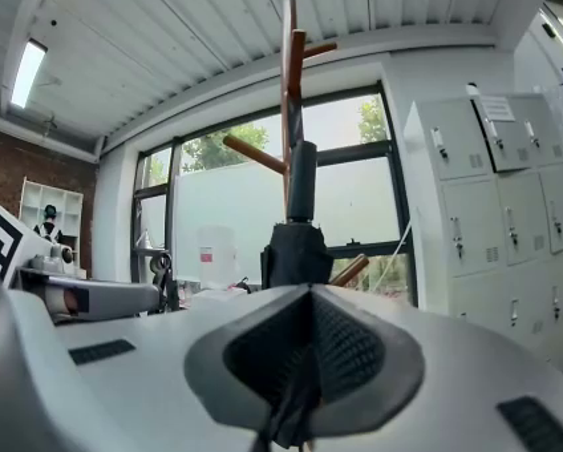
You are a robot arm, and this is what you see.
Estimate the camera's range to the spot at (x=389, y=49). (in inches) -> About 45.2 inches
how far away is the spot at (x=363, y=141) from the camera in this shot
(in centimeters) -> About 160.2 centimeters
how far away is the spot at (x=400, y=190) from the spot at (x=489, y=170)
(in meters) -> About 0.791 meters
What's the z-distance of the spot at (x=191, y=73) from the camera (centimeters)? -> About 172.6 centimeters
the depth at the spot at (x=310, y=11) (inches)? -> About 40.5 inches
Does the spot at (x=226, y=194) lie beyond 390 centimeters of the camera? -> No
